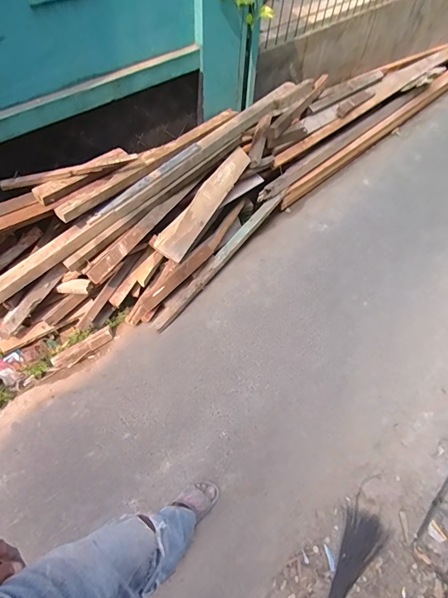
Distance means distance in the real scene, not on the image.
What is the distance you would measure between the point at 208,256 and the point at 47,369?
35.71 inches

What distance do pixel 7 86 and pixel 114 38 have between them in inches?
18.39

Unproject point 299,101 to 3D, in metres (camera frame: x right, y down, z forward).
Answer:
(0.433, -1.135, 2.044)

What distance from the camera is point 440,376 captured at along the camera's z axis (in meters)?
1.668

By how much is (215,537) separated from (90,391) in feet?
2.481

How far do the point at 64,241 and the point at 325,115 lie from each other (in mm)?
1914

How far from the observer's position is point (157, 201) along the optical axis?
1.651 m

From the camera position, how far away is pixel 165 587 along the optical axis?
1140 millimetres

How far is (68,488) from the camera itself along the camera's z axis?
128.6cm

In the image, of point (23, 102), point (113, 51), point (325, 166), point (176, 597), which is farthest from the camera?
point (325, 166)

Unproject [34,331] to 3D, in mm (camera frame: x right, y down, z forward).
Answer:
(-837, 144, 1569)

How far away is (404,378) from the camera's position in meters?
1.647

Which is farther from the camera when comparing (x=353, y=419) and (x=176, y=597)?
(x=353, y=419)

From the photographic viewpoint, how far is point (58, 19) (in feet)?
3.988

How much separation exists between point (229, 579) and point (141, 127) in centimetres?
188.0

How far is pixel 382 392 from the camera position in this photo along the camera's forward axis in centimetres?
160.6

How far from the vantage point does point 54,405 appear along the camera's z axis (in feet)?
4.822

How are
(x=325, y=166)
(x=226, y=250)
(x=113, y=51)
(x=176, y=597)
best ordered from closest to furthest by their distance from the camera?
(x=176, y=597) → (x=113, y=51) → (x=226, y=250) → (x=325, y=166)

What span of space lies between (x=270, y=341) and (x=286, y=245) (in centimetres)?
63.8

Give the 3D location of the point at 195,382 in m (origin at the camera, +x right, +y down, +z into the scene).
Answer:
(-0.129, 0.370, 1.577)

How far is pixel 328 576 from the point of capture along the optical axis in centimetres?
122.2

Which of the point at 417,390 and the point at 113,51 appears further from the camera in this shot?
the point at 417,390

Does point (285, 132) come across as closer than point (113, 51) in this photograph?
No
